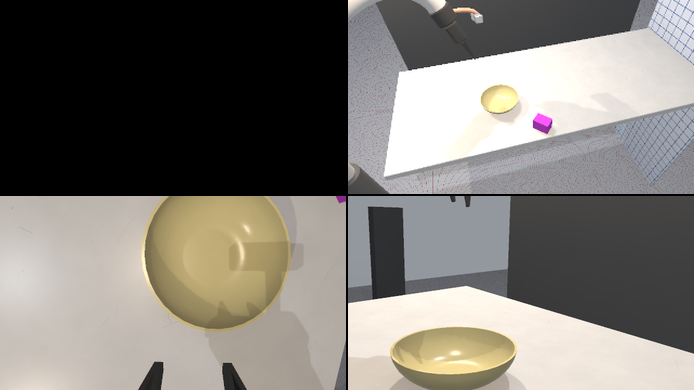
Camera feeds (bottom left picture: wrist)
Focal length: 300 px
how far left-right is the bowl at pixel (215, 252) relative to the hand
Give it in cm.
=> 2.5 to the right
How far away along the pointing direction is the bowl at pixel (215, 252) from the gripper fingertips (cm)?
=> 23.2
